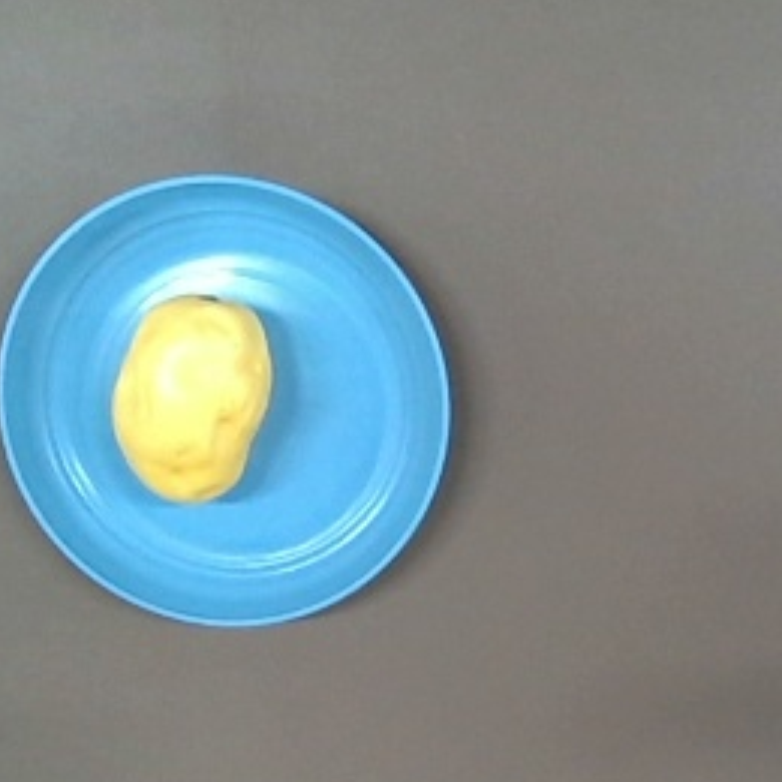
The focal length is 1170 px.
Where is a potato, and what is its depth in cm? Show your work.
Location: (197, 395)
Endpoints: (159, 493), (223, 301)
Size in pixels = √((223 - 159)² + (493 - 301)²) = 202 px
Actual size ≈ 8.6 cm
Depth = focal length · actual size / size in pixels = 1170 · 8.6 / 202 = 49.8 cm
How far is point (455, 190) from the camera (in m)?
0.516
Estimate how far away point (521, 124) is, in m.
0.510
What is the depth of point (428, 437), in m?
0.529
